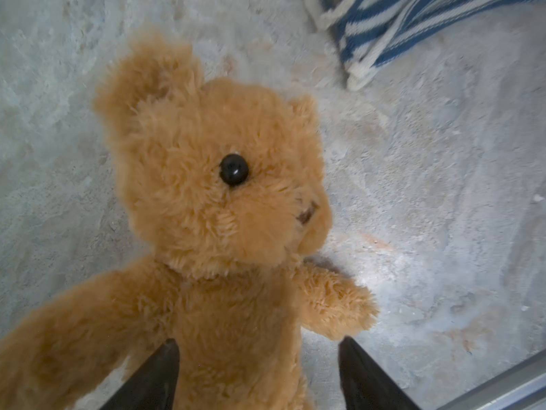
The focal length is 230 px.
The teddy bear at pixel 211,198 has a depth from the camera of 0.099 meters.
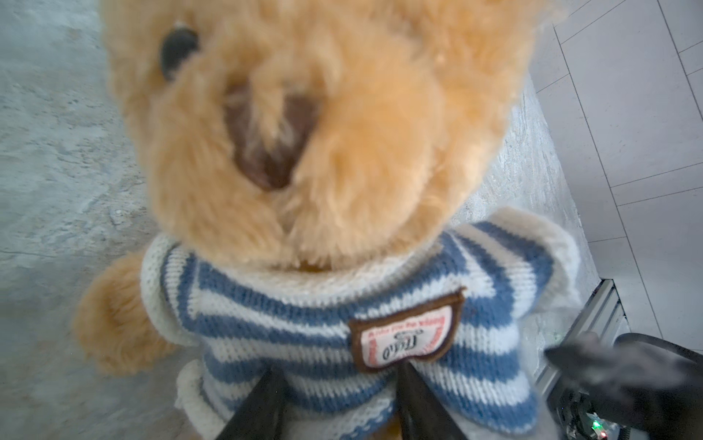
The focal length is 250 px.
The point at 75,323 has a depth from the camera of 0.111 meters.
